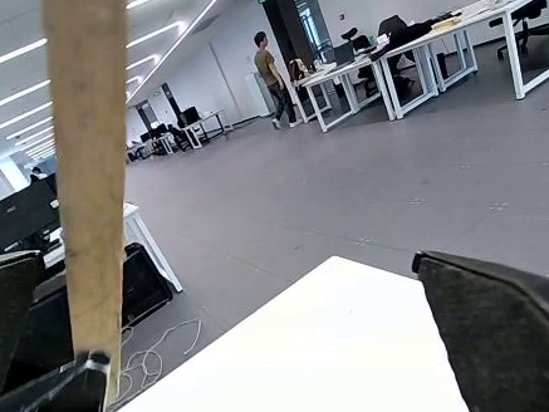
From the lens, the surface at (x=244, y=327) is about 72.0 cm away.
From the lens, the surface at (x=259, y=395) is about 54.8 cm away.
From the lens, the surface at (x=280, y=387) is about 54.6 cm away.
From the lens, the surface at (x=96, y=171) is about 7.5 cm away.
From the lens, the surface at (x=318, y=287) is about 73.8 cm away.
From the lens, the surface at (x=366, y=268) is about 73.1 cm away.
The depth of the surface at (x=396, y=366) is 50.4 cm.
